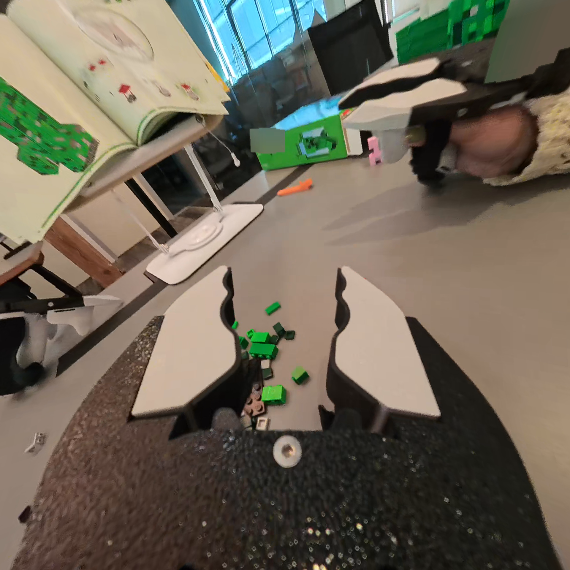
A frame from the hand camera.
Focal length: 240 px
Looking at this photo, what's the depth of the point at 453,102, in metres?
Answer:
0.183
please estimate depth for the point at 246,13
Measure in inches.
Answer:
166.7
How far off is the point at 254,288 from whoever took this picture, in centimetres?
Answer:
29.0
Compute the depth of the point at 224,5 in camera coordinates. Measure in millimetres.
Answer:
4341
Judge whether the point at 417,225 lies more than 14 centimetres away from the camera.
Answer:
yep
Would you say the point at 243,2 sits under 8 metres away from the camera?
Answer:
yep
